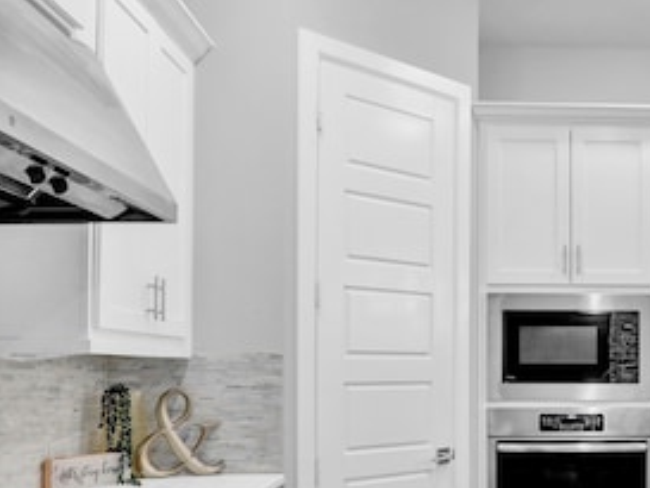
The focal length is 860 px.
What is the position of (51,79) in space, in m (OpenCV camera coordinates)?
(-0.49, -0.29, 1.73)

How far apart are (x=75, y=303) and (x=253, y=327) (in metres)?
0.89

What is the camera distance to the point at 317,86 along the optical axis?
10.4 ft

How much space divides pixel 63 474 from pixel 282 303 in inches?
35.6

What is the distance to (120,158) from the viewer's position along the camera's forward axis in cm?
194

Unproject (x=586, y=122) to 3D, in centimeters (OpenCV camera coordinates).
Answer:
(114, -53, 369)

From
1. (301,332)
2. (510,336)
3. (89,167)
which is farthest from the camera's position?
(510,336)

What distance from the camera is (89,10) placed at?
87.3 inches

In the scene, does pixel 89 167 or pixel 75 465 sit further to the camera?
pixel 75 465

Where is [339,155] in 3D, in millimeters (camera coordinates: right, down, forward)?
(64, -309, 3197)

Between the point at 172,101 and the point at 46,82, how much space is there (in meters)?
1.15

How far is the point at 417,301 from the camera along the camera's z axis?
3.31 m

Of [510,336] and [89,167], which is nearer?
[89,167]

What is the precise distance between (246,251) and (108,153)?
4.17 ft

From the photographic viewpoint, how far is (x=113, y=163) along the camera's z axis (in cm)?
189

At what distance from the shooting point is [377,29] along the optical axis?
3.48 m

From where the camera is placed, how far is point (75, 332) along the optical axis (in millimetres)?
2254

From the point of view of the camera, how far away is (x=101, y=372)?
300 cm

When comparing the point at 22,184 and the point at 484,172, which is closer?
the point at 22,184

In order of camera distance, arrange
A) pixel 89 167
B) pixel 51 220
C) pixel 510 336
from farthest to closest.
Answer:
1. pixel 510 336
2. pixel 51 220
3. pixel 89 167

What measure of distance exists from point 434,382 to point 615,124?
4.61 feet

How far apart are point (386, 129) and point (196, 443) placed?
1.35 meters

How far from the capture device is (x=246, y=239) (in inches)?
123
